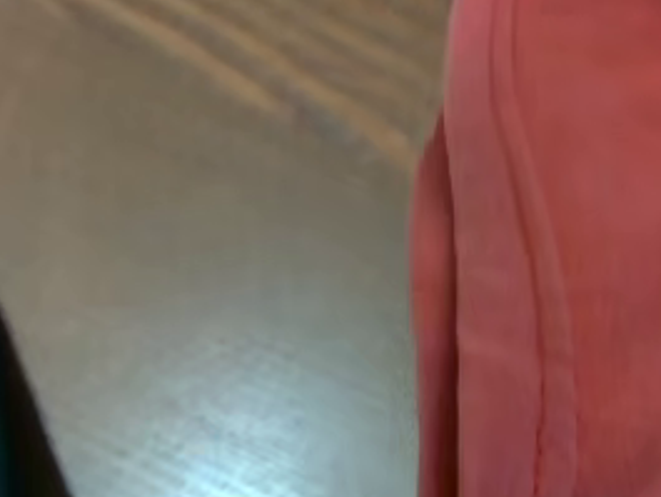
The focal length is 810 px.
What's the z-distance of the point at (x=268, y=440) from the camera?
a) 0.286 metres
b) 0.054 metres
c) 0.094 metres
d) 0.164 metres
a) 0.286 metres
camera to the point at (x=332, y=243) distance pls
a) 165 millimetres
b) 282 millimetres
b) 282 millimetres
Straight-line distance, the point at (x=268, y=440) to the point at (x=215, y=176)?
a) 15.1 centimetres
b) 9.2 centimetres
b) 9.2 centimetres
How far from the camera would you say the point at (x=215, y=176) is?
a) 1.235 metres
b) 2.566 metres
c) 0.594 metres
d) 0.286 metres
d) 0.286 metres
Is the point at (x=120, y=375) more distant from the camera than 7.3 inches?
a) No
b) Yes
b) Yes
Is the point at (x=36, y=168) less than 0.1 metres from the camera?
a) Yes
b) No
b) No
